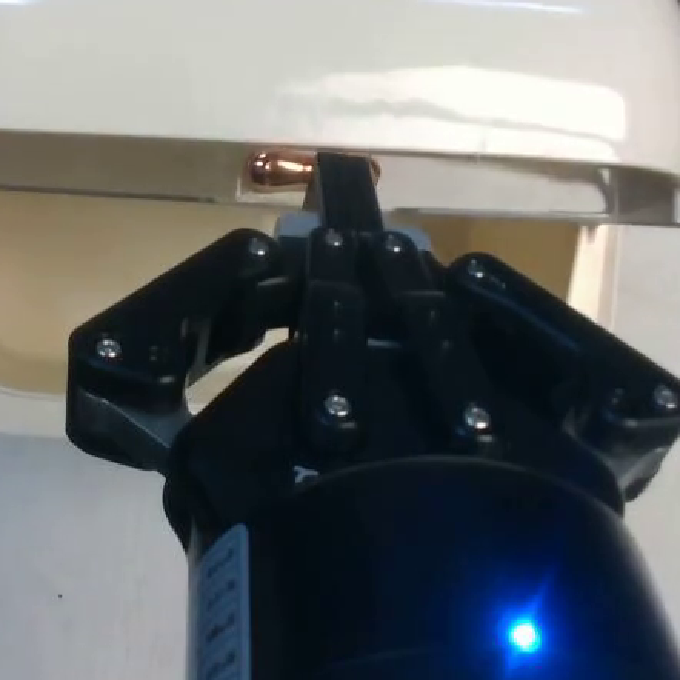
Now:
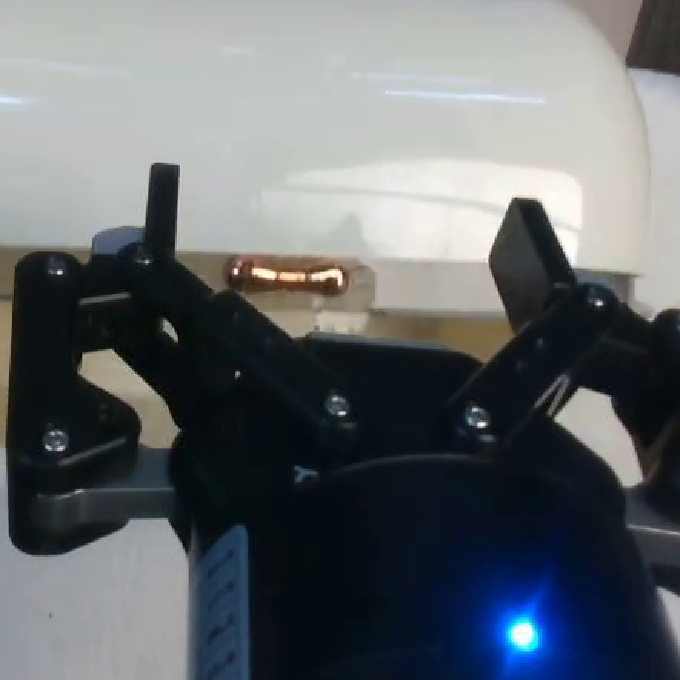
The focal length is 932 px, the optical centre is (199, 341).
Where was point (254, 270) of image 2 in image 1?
[279, 162]
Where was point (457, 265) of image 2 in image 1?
[491, 169]
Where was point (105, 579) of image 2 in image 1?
[115, 560]
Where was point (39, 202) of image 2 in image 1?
[53, 97]
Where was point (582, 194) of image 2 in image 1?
[620, 99]
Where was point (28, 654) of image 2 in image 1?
[34, 639]
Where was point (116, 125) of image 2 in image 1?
[134, 21]
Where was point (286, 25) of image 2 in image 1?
out of view
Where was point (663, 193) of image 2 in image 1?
out of view
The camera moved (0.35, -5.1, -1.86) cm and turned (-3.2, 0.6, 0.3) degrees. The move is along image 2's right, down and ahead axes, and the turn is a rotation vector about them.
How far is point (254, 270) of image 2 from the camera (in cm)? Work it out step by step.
Same point in image 1: (279, 162)
Lens distortion: small
With the camera's turn undone = (279, 162) rotated by (3.2, -0.6, -0.3) degrees = (269, 107)
Parallax in y = 107 - 270 = -163 px
Pixels from centre = 107 - 341 = -234 px
Depth = (focal length · move down - pixels from centre · move ahead) / parallax = (932 · (-5.1) - (-234) · (-1.86)) / (-163) = (-4753.2 - 435.24) / (-163) = -5188.44 / (-163) = 31.8 cm
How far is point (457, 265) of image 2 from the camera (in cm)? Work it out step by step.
Same point in image 1: (491, 169)
Lens distortion: small
With the camera's turn undone = (491, 169) rotated by (3.2, -0.6, -0.3) degrees = (483, 114)
Parallax in y = 114 - 265 = -151 px
Pixels from centre = 114 - 341 = -227 px
Depth = (focal length · move down - pixels from centre · move ahead) / parallax = (932 · (-5.1) - (-227) · (-1.86)) / (-151) = (-4753.2 - 422.22) / (-151) = -5175.42 / (-151) = 34.3 cm
